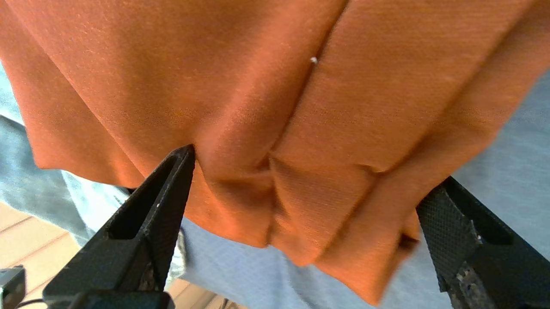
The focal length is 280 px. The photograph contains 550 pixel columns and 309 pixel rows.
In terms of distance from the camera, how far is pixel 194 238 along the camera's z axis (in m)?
0.288

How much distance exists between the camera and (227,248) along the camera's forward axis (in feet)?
0.858

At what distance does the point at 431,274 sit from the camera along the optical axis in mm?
150

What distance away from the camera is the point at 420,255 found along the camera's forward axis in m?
0.148
